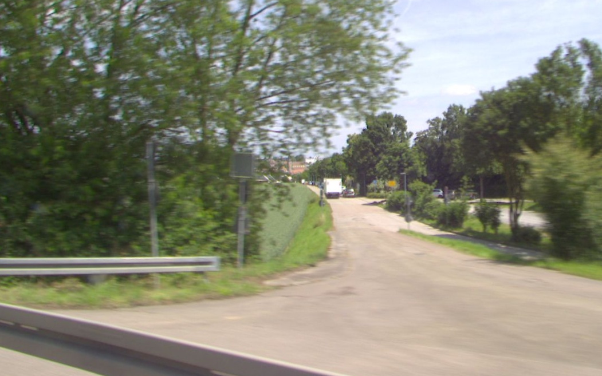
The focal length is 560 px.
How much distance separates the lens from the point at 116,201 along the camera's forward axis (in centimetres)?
1645

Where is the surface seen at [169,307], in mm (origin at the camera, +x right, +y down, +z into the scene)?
(-2333, 2078, 10624)

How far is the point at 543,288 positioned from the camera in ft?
38.2

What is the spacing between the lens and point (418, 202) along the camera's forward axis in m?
53.3

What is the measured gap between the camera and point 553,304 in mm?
9834

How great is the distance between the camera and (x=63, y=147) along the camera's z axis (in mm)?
14857

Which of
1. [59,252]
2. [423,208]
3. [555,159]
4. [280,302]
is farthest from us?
[423,208]

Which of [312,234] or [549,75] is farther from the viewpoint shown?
[312,234]

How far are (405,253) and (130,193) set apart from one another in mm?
11101

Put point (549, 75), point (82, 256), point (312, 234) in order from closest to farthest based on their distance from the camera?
point (82, 256), point (549, 75), point (312, 234)

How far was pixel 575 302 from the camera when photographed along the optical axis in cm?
1015

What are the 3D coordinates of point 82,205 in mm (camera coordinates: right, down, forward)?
(-4877, 393, 13584)

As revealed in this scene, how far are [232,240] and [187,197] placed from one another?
6.52 feet

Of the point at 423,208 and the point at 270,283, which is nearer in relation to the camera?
the point at 270,283

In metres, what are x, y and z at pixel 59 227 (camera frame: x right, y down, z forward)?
(-5.35, 0.86, 13.57)

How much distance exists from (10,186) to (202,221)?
168 inches

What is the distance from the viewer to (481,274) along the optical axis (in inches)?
556

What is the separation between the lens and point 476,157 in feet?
107

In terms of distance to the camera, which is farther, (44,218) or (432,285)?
(44,218)

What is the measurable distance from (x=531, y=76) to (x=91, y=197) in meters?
23.3

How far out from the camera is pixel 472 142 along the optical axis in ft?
110

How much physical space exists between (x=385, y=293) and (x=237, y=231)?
185 inches

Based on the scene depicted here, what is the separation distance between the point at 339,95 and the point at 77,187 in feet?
28.1
